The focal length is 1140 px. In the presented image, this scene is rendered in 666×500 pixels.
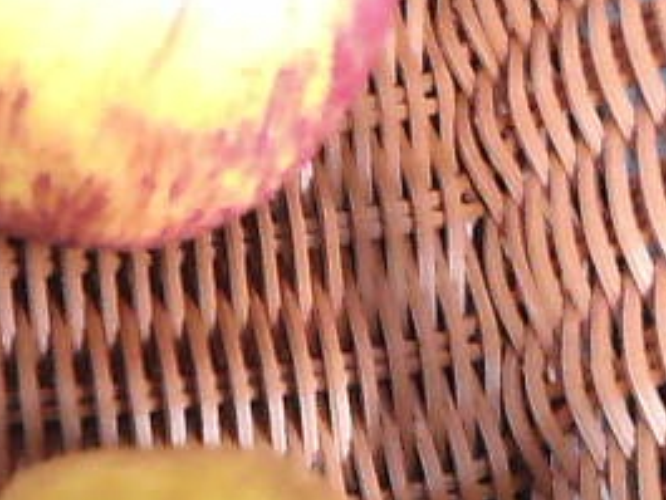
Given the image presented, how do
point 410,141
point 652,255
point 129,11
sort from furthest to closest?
point 410,141, point 652,255, point 129,11

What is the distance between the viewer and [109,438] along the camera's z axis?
170mm

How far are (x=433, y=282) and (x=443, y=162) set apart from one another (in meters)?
0.021

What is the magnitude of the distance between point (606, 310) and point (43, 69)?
0.291 feet

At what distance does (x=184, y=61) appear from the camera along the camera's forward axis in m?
0.127

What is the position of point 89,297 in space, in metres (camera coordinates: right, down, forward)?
(-0.038, 0.007, 0.178)

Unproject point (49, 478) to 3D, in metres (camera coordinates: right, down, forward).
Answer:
(-0.032, 0.025, 0.123)

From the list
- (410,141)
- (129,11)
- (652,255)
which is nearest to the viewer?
(129,11)

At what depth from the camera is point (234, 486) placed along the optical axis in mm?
124

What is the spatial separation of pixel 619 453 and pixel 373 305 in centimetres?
4.4

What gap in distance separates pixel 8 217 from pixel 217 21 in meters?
0.041

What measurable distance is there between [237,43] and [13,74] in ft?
0.082

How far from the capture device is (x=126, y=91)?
12.7 centimetres

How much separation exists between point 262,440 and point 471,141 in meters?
0.061

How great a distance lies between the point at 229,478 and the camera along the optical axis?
125mm

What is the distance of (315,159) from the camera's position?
193 millimetres

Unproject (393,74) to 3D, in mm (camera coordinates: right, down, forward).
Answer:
(10, -29, 201)

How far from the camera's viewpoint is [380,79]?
200 mm

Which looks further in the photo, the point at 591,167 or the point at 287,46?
the point at 591,167

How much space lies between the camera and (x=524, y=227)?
0.607 ft

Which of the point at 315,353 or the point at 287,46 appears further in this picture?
the point at 315,353

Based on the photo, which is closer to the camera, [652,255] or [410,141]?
[652,255]

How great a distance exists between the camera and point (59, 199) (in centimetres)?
13.9
